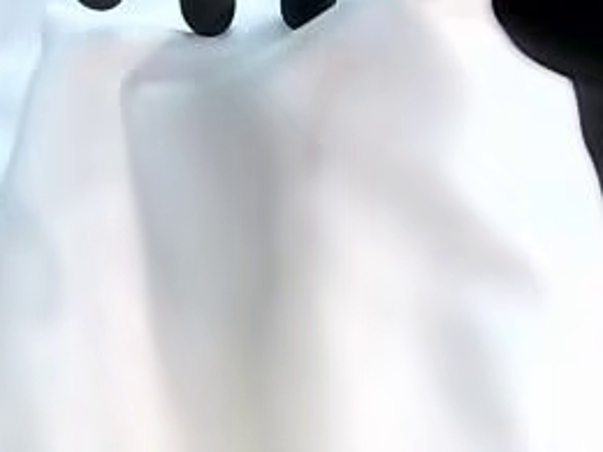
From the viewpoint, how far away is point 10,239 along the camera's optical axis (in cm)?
15.9

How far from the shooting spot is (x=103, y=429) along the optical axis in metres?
0.16

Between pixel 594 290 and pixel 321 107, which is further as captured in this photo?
pixel 594 290

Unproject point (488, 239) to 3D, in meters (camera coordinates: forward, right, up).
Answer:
(0.182, 0.045, -0.003)

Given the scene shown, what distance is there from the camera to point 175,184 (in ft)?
0.55

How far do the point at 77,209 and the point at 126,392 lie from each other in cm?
4.2

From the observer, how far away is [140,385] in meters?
0.16

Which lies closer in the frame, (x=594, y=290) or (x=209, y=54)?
(x=209, y=54)

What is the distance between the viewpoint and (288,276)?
6.63 inches

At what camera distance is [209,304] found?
0.17m

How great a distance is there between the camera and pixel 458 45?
0.587ft

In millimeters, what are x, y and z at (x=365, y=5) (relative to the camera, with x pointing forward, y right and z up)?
(174, 16, 54)

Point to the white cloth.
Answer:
(235, 318)

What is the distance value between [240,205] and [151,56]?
0.04 metres

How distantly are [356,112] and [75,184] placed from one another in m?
0.07

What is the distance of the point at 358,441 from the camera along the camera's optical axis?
17.0 cm

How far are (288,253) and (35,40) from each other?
9.0 cm
